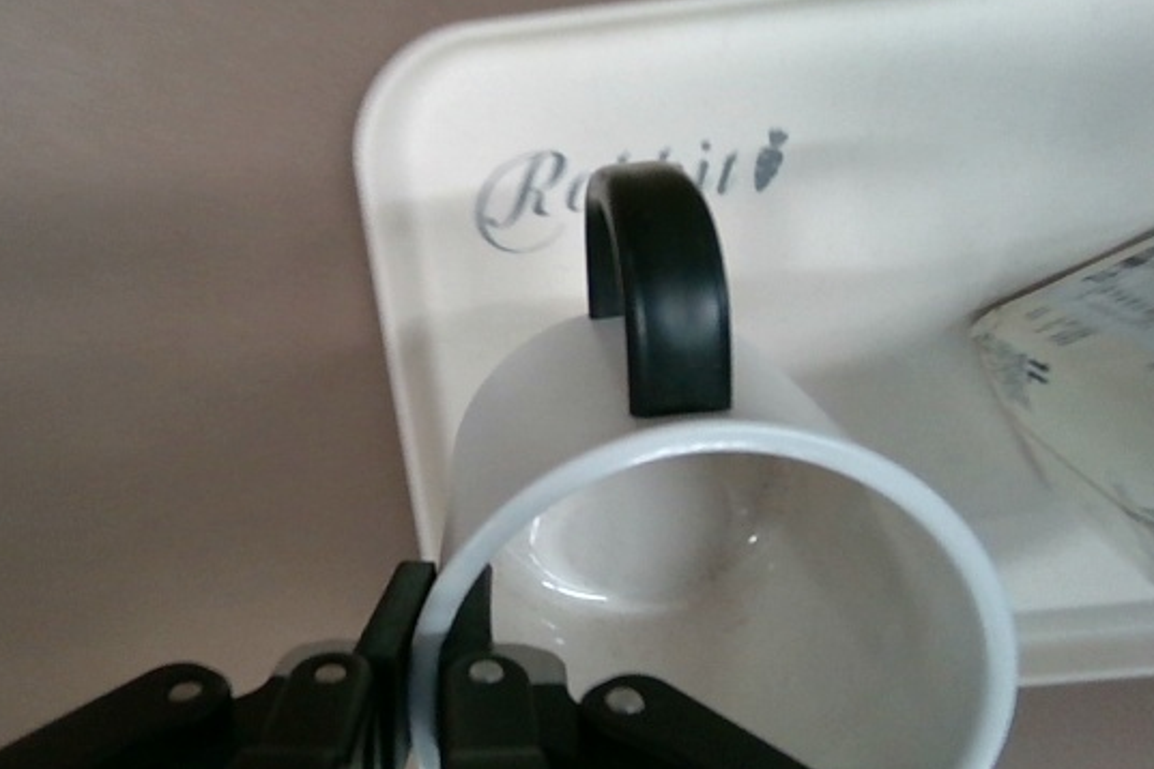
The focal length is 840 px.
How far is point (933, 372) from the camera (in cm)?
24.4
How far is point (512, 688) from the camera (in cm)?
11.5
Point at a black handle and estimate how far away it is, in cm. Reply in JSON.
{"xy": [656, 267], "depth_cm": 12.1}
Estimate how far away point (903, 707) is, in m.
0.15
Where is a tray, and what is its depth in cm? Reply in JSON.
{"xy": [914, 142], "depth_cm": 22.4}
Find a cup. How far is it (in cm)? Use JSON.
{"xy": [708, 542], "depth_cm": 20.6}
